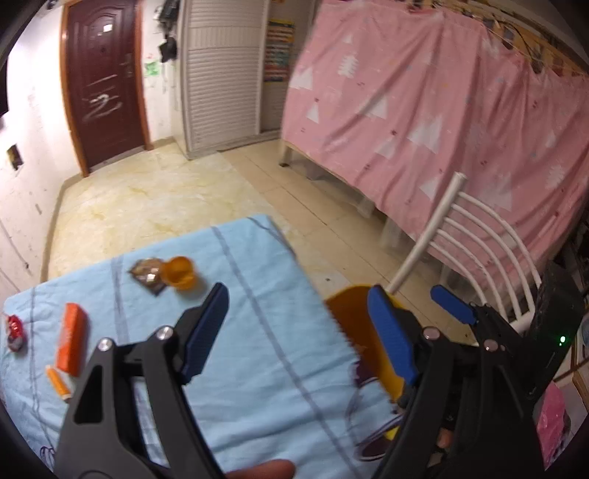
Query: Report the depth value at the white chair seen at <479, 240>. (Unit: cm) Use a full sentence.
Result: The camera is separated from the white chair seen at <479, 240> by 37.3 cm.
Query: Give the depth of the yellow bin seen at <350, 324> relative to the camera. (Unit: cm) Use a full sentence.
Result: Seen from the camera, the yellow bin seen at <350, 324> lies at a depth of 49.9 cm.
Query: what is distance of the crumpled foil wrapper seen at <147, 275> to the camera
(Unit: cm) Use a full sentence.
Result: Seen from the camera, the crumpled foil wrapper seen at <147, 275> lies at a depth of 23.2 cm.
